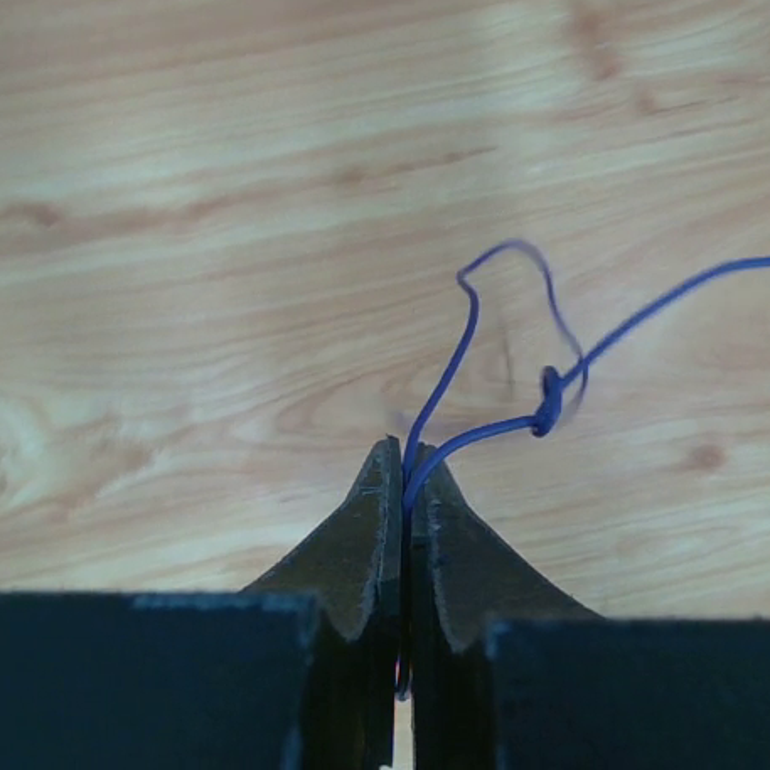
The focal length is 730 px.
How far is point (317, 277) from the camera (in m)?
0.273
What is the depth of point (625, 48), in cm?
26.8
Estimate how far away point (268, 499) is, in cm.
28.6
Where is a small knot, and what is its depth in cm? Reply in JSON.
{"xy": [551, 391], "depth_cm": 28.8}
